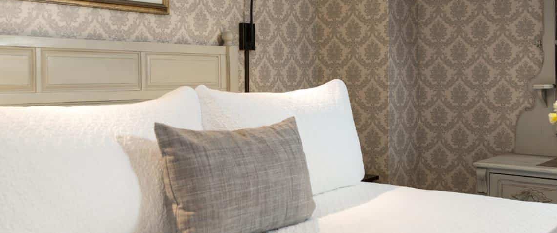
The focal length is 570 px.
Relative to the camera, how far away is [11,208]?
116cm

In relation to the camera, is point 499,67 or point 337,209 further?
point 499,67

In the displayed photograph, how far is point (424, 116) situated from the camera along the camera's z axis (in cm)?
338

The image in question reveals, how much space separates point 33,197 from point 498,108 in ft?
8.40

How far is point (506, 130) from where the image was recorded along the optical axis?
10.1ft

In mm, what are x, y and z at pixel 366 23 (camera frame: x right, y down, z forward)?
(481, -509, 3116)

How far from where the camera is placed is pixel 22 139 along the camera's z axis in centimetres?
123

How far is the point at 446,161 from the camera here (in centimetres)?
330

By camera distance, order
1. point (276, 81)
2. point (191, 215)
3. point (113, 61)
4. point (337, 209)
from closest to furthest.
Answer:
1. point (191, 215)
2. point (337, 209)
3. point (113, 61)
4. point (276, 81)

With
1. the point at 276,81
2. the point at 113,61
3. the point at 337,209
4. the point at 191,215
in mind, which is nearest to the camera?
the point at 191,215

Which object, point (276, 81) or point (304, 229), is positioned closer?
point (304, 229)

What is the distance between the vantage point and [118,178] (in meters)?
1.35

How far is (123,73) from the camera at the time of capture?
2.24 meters

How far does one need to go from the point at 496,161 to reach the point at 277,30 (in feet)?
4.18

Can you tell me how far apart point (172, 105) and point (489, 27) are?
83.2 inches

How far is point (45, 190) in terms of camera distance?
121 cm

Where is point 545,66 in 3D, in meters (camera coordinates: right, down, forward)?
(1.33, -0.25, 2.86)

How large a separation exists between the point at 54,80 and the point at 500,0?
2283 millimetres

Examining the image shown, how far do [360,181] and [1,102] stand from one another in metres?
1.31

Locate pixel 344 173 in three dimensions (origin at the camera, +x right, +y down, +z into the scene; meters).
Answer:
(0.23, 0.20, 2.02)

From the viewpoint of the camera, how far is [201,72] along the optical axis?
2560 mm

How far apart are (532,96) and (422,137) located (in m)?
0.66

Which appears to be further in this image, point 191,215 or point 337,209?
point 337,209
